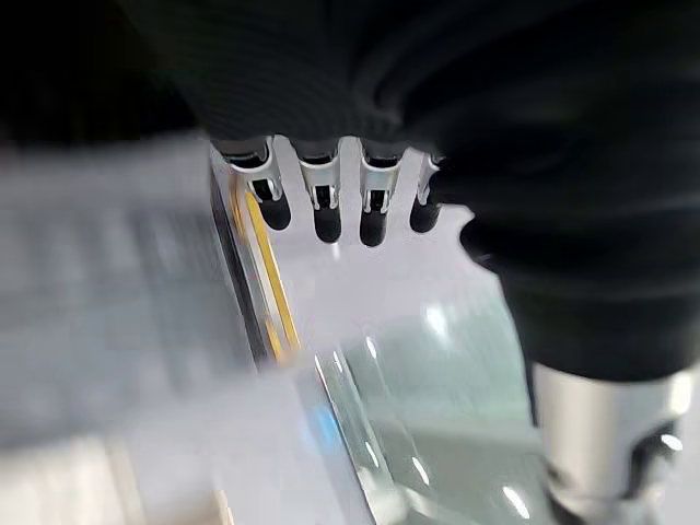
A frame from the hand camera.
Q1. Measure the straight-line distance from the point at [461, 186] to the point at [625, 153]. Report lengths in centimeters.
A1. Approx. 2.2 cm

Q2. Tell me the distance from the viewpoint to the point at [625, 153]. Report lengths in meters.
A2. Approx. 0.043 m

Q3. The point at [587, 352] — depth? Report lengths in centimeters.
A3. Approx. 9.5 cm

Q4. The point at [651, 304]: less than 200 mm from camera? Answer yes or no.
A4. Yes

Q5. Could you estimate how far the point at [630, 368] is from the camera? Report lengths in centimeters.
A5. Approx. 9.4 cm

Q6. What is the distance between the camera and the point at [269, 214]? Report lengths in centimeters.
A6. Approx. 16.4 cm

